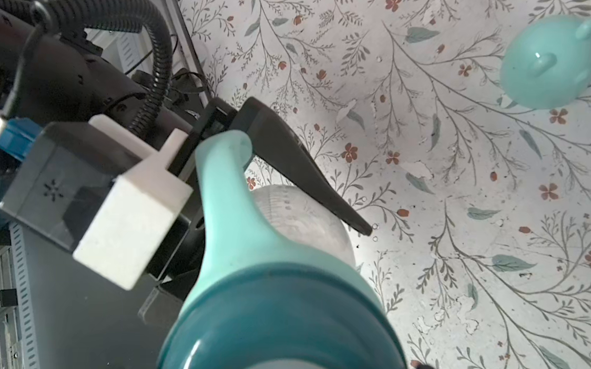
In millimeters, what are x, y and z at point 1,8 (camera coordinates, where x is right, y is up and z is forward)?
(-130, 72, 147)

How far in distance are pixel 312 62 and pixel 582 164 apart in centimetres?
28.0

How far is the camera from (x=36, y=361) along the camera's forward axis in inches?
22.03

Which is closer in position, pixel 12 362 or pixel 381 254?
pixel 381 254

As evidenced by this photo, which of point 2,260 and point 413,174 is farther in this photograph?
point 2,260

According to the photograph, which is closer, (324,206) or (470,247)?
(324,206)

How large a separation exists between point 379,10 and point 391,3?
1.3 cm

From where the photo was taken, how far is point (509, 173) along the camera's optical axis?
1.096 feet

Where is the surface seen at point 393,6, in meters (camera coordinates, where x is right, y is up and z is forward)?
(0.107, 0.185, 0.403)

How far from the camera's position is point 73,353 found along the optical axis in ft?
1.72

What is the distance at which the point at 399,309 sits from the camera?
13.90 inches

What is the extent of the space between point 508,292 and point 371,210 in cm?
13.5

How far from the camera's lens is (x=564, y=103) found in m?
0.32

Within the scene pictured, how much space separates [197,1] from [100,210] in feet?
1.68

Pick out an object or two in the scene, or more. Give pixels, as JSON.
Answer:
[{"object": "teal nipple collar", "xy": [262, 331]}, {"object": "mint two-handled ring", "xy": [223, 205]}]

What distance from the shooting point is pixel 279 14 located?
0.46m

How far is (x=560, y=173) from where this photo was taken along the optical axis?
0.32 meters

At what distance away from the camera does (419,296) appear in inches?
13.70
